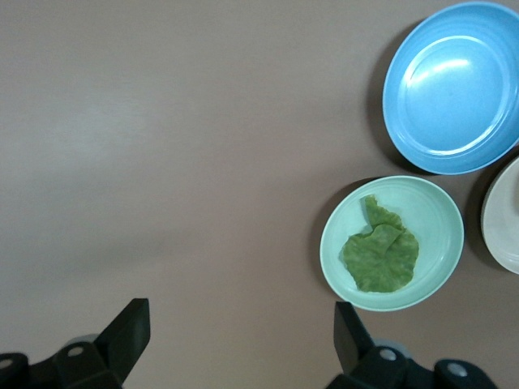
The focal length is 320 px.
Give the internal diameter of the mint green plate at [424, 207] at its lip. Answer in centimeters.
~19.2 cm
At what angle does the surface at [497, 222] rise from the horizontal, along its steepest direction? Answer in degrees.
~8°
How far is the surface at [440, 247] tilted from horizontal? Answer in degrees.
~15°
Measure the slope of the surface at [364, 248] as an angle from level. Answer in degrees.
~10°
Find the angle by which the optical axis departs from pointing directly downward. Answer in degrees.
~14°
